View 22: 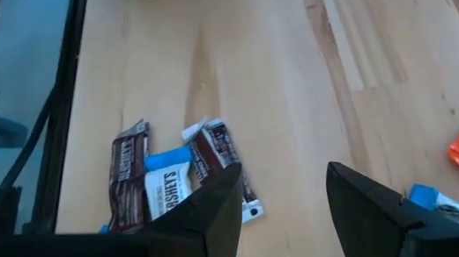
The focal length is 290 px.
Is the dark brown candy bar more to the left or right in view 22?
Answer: left
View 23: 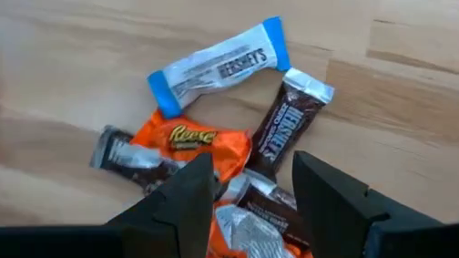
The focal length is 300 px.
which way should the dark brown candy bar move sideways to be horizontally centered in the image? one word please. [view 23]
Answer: left
